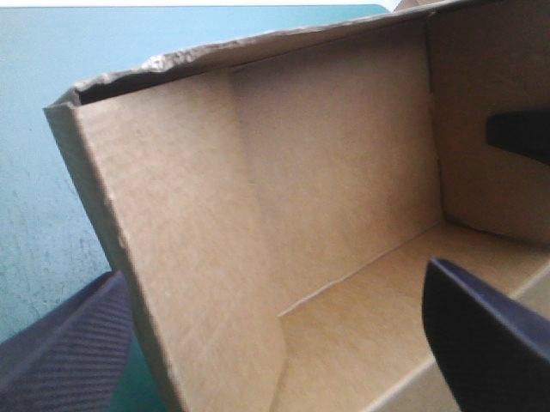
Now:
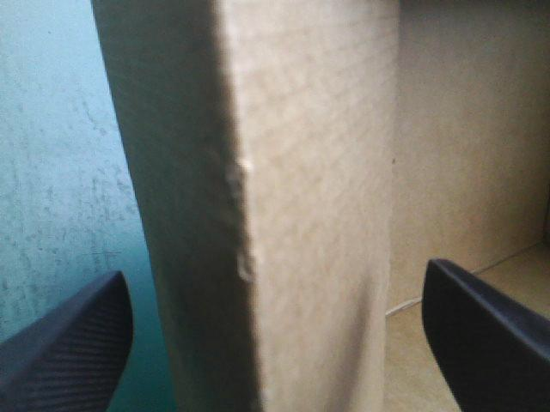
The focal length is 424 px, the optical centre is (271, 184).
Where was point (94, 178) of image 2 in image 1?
[81, 238]
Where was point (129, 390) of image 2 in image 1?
[131, 402]
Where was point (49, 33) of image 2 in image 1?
[30, 130]
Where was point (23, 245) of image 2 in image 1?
[31, 300]
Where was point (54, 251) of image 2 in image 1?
[56, 301]
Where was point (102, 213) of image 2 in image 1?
[91, 265]
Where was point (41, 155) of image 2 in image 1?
[36, 228]
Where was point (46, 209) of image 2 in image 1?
[46, 269]
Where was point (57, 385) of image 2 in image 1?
on the gripper
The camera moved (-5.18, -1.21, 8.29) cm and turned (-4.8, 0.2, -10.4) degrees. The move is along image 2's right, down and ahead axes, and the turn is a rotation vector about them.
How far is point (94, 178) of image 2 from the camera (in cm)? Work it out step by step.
Same point in image 1: (81, 238)
Lens distortion: small
With the camera's turn undone = (81, 238) rotated by (4.8, -0.2, 10.4) degrees = (77, 167)
Parallax in x = 77 - 94 = -17 px
Pixels from centre = 77 - 271 = -194 px
Depth = (focal length * move right - pixels from centre * move ahead) / parallax = (424 * (-5.18) - (-194) * 8.29) / (-17) = (-2196.32 - (-1608.26)) / (-17) = -588.06 / (-17) = 34.6 cm
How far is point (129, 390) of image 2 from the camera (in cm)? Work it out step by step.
Same point in image 1: (131, 402)
Lens distortion: small
With the camera's turn undone = (131, 402) rotated by (4.8, -0.2, 10.4) degrees = (102, 332)
Parallax in y = 332 - 390 = -58 px
Pixels from centre = 332 - 184 = 148 px
Depth = (focal length * move down - pixels from centre * move ahead) / parallax = (424 * (-1.21) - 148 * 8.29) / (-58) = (-513.04 - 1226.92) / (-58) = -1739.96 / (-58) = 30.0 cm
